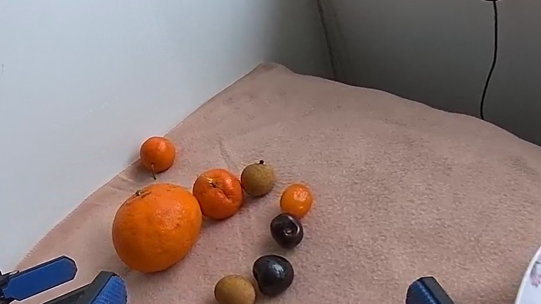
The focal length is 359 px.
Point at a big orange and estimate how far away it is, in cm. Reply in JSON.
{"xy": [157, 227], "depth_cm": 24.3}
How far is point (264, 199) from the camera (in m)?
0.30
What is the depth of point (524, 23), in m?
0.29
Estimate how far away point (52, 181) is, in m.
0.32
